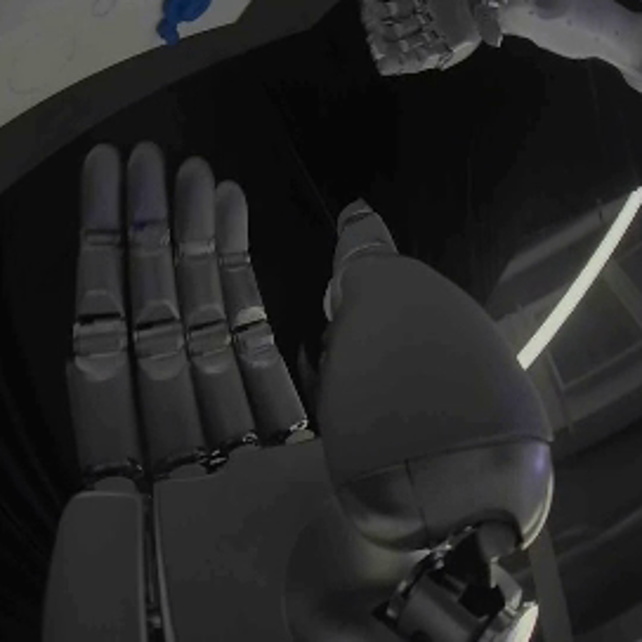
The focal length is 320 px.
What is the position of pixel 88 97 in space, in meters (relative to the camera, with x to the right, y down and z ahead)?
(-0.267, -0.192, 0.261)

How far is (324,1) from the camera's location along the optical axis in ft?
1.675

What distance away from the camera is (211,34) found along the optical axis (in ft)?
1.157

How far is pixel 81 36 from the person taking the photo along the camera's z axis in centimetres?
17.6

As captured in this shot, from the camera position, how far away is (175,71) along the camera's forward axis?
14.91 inches

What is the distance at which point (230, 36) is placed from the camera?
0.400 meters

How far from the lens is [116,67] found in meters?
0.258

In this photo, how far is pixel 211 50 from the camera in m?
0.399

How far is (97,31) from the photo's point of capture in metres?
0.188

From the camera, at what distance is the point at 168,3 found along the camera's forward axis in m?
0.222
